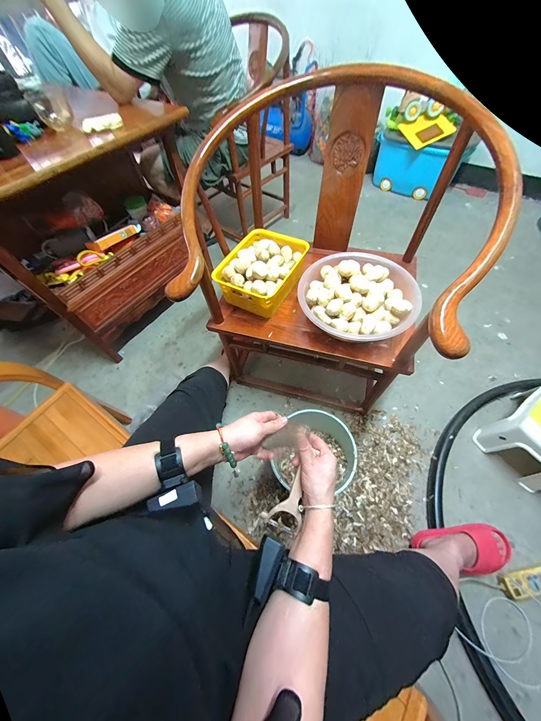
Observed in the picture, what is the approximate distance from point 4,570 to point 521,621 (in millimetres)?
1123

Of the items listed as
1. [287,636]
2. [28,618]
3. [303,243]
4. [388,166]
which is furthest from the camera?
[388,166]

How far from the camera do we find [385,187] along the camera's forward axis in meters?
1.679

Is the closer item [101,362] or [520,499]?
[520,499]

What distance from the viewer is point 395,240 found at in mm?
1458

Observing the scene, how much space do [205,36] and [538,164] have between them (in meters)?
1.899

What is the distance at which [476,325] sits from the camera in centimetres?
113.8

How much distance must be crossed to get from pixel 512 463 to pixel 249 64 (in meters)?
2.024

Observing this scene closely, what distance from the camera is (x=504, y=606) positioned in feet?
2.222

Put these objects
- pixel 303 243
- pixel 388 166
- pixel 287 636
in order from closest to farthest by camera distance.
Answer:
pixel 287 636 → pixel 303 243 → pixel 388 166

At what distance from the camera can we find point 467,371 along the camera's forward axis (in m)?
1.032

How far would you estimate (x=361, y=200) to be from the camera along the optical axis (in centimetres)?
168.3

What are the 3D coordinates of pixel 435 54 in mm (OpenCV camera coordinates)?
(1014, -1879, 1521)

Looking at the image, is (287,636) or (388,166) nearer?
(287,636)

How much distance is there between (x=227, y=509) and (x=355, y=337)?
2.263ft

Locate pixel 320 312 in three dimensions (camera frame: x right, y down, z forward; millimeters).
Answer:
(125, -120, 615)

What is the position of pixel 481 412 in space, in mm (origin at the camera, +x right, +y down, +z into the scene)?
(791, 195, 931)

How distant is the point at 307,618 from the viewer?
306mm

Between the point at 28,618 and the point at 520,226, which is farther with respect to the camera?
the point at 520,226

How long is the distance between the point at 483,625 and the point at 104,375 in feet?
4.961

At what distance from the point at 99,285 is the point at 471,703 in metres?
1.605

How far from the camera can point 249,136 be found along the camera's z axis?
2.114 feet

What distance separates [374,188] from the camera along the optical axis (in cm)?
174.5
